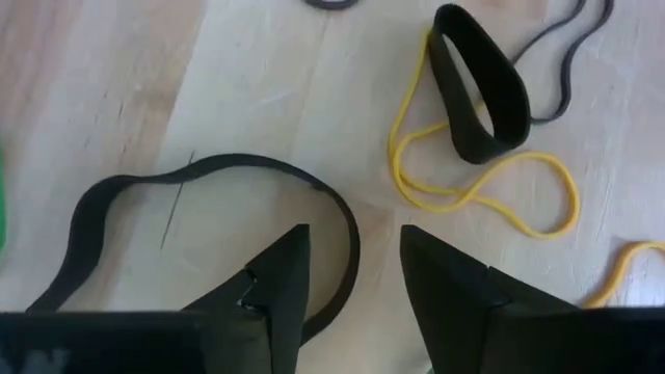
[INFO] in-plane offset from the tool axis to the black strip at pixel x=88, y=218: 0.093 m left; 0.005 m up
[INFO] TCP approach offset of the black strip at pixel x=88, y=218: 0.008 m
